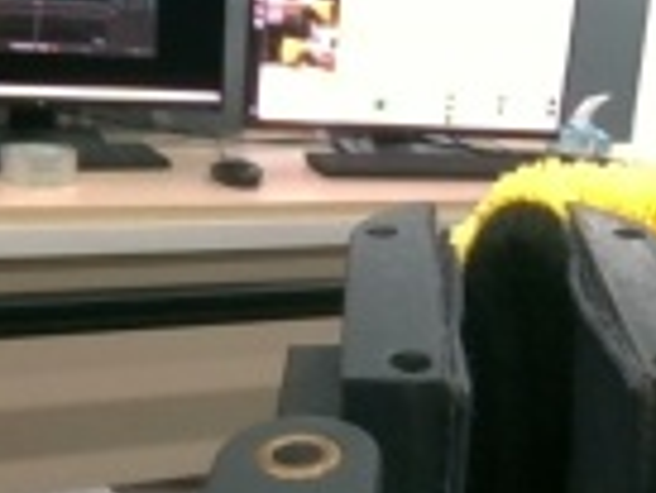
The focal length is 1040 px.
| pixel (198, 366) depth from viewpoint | 148.4 cm |
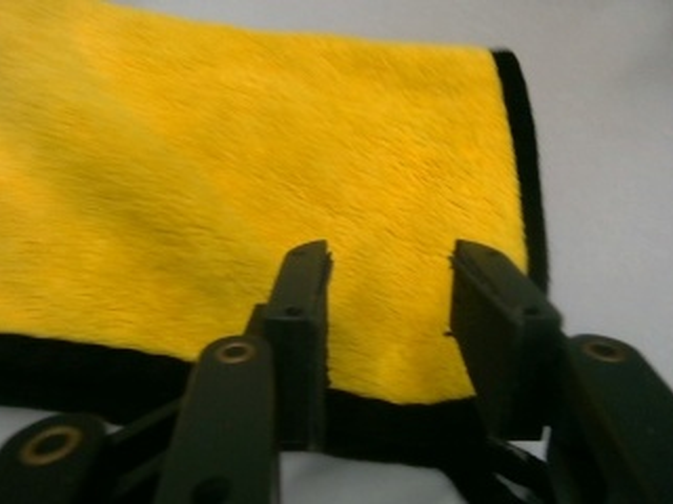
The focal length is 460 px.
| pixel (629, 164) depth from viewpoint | 18.1 cm |
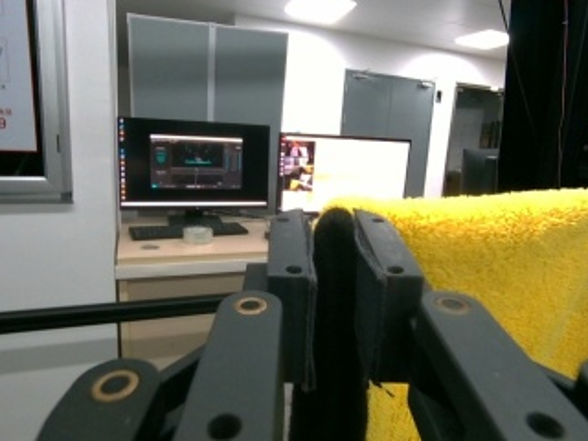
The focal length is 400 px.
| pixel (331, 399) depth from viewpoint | 9.3 cm |
